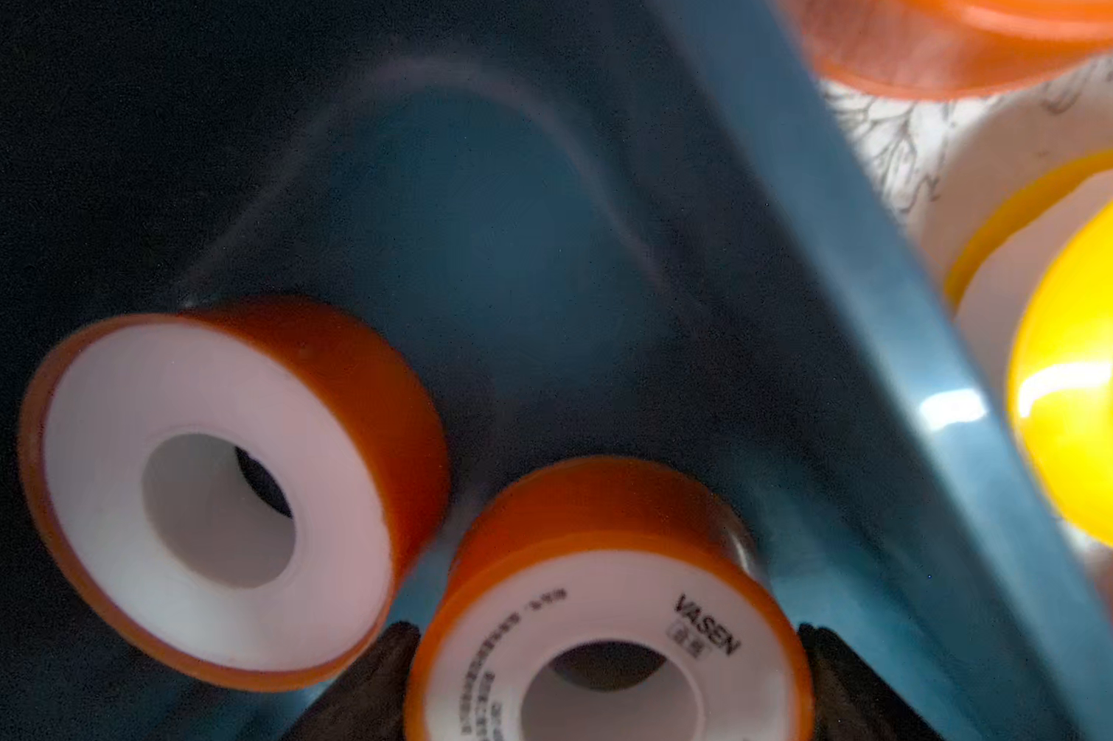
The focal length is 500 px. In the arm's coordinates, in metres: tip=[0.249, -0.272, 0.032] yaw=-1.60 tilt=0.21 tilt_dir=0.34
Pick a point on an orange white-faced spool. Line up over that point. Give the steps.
Orange white-faced spool: pixel (602, 605)
Going straight down, the gripper lands at: (621, 579)
Offset right in the picture ~ -0.001 m
Offset up in the picture ~ 0.022 m (measured in the arm's xy plane; from this camera angle, the point appears below the landing spot)
Picture right, in the arm's axes = (cos(yaw), sin(yaw)) = (cos(-1.60), sin(-1.60)) = (-0.029, -1.000)
Picture up, in the arm's axes = (-sin(yaw), cos(yaw)) = (1.000, -0.029)
Move = offset right * picture right + offset up * picture up = -0.001 * (-0.029, -1.000) + 0.022 * (1.000, -0.029) = (0.022, 0.000) m
New position = tip + move = (0.249, -0.272) + (0.022, 0.000) = (0.271, -0.272) m
Distance to move = sqrt(0.022**2 + 0.000**2) = 0.022 m
Lined up before moving (within 0.02 m)? 0.022 >= 0.02, so no
